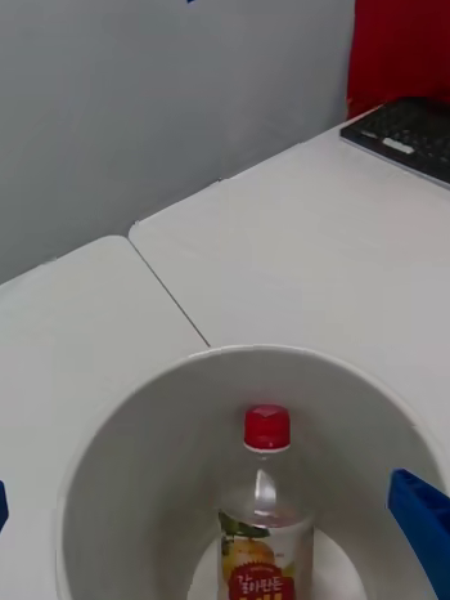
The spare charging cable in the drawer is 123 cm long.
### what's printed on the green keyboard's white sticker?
The keyboard is black, not green, and nothing is readable on the white patch.

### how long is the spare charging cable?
123 cm

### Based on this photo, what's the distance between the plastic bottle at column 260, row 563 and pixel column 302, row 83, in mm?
1586

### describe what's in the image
A labelled plastic bottle stands inside a round white container on a white tabletop, with a black keyboard near a gray partition and blue gripper tips at the edges.

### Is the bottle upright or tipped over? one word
Upright

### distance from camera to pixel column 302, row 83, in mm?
1646

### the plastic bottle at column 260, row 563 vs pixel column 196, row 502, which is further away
pixel column 196, row 502

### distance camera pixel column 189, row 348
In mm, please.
639

